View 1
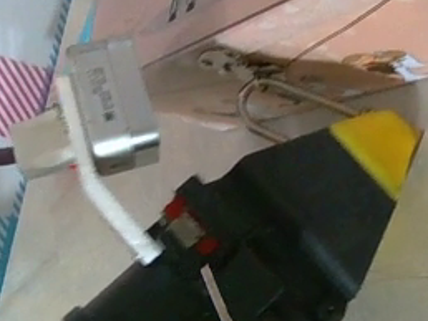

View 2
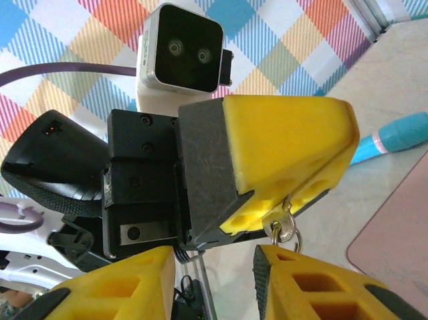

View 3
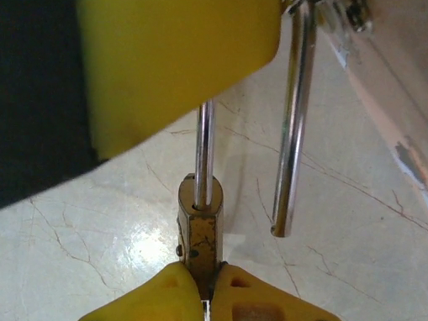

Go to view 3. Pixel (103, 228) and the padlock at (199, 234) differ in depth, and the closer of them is the padlock at (199, 234).
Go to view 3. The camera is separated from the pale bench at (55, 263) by 14.4 centimetres.
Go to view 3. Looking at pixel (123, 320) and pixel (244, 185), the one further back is pixel (244, 185).
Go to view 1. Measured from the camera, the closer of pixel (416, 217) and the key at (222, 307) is the key at (222, 307).
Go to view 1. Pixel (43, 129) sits 25.2 centimetres from the camera.
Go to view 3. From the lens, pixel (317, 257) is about 11.0 centimetres away.
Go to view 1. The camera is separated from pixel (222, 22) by 22.8 centimetres.
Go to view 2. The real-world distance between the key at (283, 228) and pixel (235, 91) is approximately 60.4 centimetres.
